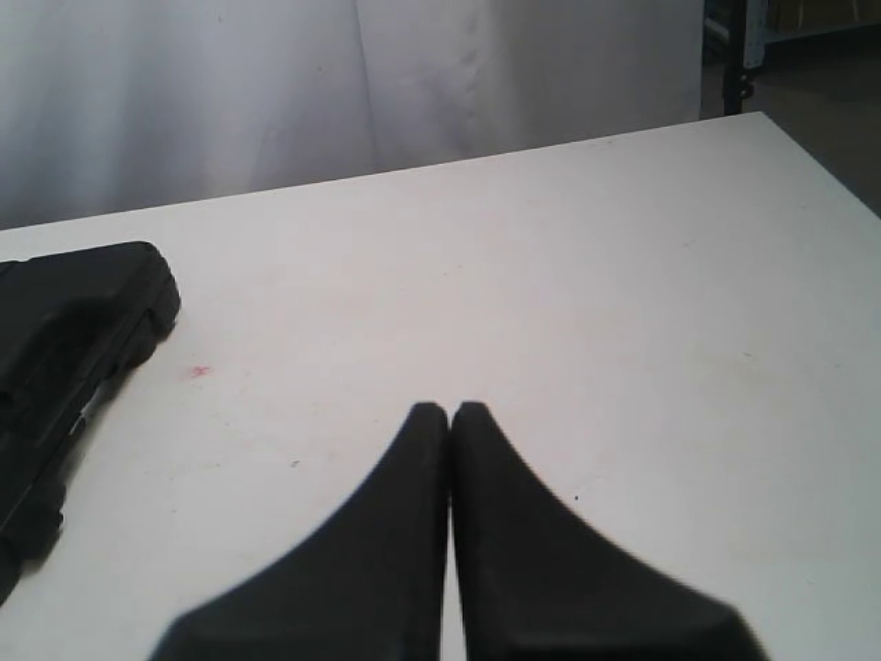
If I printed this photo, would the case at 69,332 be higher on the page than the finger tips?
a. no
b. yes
b
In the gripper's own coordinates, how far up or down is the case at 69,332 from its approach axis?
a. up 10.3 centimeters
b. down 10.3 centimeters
b
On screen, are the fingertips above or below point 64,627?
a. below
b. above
b
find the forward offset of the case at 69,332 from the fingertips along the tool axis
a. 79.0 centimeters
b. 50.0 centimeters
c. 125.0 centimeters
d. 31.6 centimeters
d
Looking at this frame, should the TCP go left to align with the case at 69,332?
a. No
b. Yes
b
